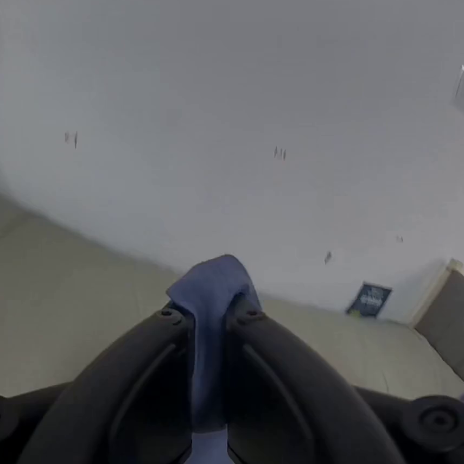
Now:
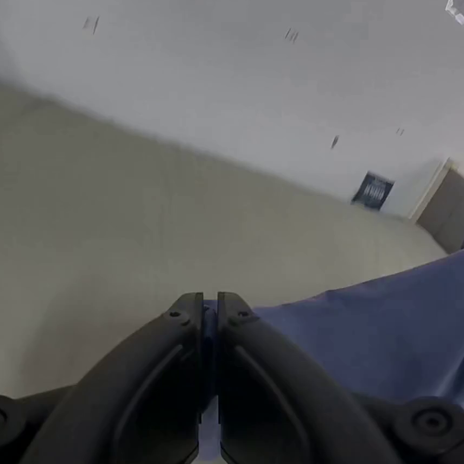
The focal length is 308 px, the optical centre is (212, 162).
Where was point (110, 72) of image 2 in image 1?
[93, 191]
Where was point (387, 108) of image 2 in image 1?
[384, 218]
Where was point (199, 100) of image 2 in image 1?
[184, 223]
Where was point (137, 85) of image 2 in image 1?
[120, 205]
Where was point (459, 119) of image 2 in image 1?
[462, 216]
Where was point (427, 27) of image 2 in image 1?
[428, 127]
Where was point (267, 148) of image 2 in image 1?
[256, 268]
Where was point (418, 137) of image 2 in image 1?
[418, 242]
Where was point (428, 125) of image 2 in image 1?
[428, 227]
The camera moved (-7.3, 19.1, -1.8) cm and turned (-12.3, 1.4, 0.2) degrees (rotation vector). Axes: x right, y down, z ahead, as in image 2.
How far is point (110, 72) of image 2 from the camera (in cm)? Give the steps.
Same point in image 1: (93, 191)
Lens distortion: too large to triangulate
Depth by eye ≈ 97.3 cm
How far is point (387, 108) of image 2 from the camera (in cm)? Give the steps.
Same point in image 1: (384, 218)
Lens distortion: too large to triangulate
Depth by eye ≈ 106.5 cm
